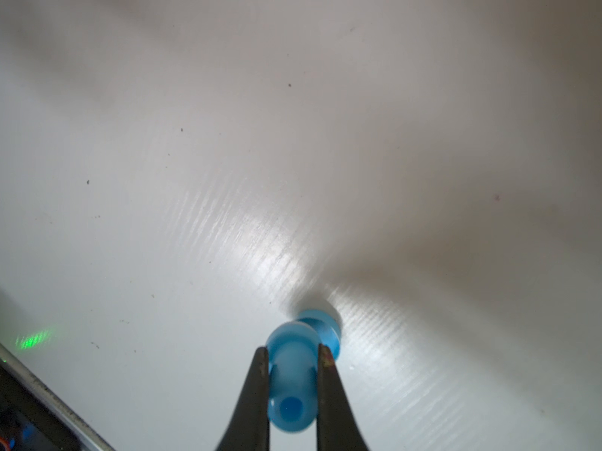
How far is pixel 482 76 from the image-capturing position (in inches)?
3.51

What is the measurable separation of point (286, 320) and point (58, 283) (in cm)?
14.8

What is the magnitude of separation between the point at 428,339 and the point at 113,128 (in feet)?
0.577

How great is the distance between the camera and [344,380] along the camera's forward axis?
0.127 meters

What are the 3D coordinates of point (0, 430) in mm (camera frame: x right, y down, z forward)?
(-228, 145, 187)

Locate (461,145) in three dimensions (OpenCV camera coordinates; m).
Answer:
(0.059, -0.028, 0.095)

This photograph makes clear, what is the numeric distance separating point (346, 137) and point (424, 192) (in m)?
0.037

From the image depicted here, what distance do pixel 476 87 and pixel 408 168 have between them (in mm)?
33

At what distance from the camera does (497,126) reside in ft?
0.301

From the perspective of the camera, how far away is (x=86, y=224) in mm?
139

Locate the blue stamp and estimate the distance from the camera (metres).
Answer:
(291, 340), 0.093 metres

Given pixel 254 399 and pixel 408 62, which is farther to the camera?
pixel 408 62

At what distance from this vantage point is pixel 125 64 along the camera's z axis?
0.113 meters

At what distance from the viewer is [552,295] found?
0.101 meters

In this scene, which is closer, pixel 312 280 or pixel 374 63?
pixel 374 63

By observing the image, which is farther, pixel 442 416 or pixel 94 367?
pixel 94 367

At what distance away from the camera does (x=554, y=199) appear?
3.68 inches

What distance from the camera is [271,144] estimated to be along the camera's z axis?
108 mm
